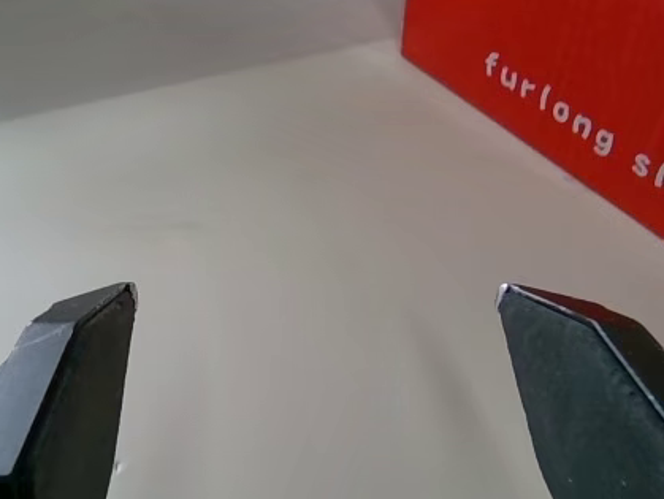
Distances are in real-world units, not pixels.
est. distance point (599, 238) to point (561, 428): 121mm
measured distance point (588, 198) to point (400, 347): 87mm
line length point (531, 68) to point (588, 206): 49mm
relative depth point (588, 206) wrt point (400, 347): 40mm
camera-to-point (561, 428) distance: 86mm
